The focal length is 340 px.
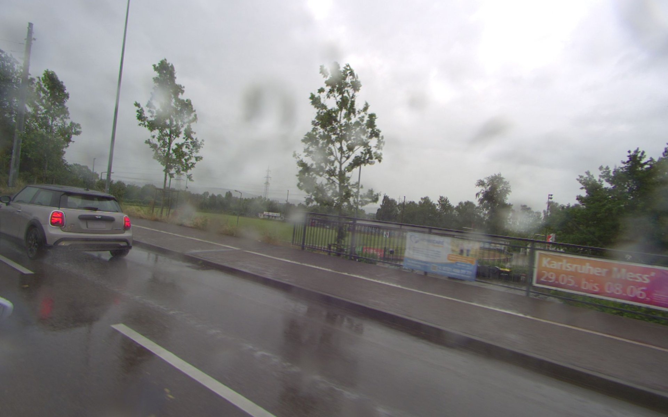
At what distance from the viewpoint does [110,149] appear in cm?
1922

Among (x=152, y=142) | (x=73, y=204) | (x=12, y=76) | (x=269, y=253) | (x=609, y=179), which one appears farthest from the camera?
(x=12, y=76)

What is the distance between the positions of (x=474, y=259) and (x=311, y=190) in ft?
18.4

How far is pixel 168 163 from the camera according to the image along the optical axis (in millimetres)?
18586

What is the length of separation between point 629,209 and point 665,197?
25.9ft

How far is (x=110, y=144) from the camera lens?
19.1m

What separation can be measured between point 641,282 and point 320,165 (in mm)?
8926

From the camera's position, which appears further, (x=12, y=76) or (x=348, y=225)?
(x=12, y=76)

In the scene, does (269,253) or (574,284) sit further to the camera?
(269,253)

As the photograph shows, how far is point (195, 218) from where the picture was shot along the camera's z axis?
1798 cm

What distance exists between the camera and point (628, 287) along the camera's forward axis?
694cm

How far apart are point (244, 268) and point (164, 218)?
10.7 m

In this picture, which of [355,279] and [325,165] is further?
[325,165]

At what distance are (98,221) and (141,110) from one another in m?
12.8

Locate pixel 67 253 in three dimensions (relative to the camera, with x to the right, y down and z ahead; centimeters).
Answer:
(-479, 62, 613)

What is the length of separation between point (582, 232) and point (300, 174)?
31286mm

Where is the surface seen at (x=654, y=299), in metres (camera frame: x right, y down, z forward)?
(6.21, 1.52, 6.68)

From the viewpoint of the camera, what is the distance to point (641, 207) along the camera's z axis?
24.4 meters

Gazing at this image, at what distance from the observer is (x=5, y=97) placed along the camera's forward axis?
38.3 metres

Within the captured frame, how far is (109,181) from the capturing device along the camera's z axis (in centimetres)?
1931

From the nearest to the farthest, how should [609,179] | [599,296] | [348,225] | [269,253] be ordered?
1. [599,296]
2. [269,253]
3. [348,225]
4. [609,179]

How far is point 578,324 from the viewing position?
592 cm

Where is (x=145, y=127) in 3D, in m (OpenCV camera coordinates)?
(-9.58, -4.41, 17.27)
